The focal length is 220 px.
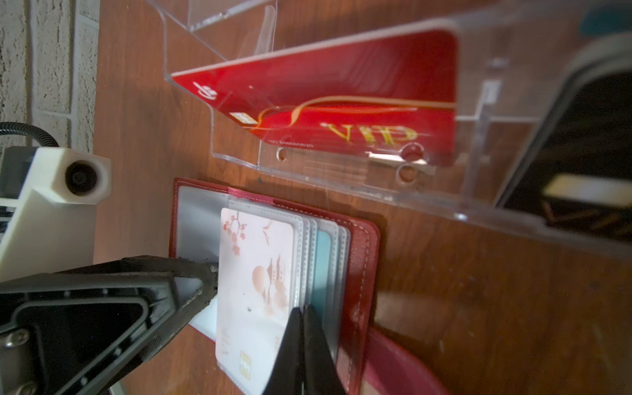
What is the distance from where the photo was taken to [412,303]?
0.083m

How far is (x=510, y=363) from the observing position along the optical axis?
0.067 meters

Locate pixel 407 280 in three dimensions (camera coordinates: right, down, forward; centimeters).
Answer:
(3.9, 3.1, 8.4)

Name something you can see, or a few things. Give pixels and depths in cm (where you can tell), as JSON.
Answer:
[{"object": "red VIP card", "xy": [359, 102], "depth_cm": 5.6}, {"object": "clear acrylic rack", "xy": [343, 187]}, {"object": "blossom-printed white card", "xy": [254, 273], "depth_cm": 10.9}, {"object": "red card holder", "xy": [362, 260], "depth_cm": 9.3}, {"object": "teal card", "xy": [321, 267], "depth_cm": 9.3}]

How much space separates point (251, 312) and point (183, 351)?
5.04 inches

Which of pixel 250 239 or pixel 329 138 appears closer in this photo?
pixel 329 138

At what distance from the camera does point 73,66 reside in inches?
14.93

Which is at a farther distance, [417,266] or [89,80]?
[89,80]

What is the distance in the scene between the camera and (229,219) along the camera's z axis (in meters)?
0.121

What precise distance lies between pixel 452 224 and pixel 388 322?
0.143ft

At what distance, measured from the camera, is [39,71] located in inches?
13.84

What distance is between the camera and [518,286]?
0.066 meters

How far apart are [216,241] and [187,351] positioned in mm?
104

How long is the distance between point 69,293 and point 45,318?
0.013 meters

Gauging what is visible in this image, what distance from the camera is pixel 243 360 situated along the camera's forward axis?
0.380 ft

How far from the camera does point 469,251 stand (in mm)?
73

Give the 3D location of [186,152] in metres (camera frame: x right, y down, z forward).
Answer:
(-0.096, -0.031, 0.182)

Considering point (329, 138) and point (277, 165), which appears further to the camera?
point (277, 165)
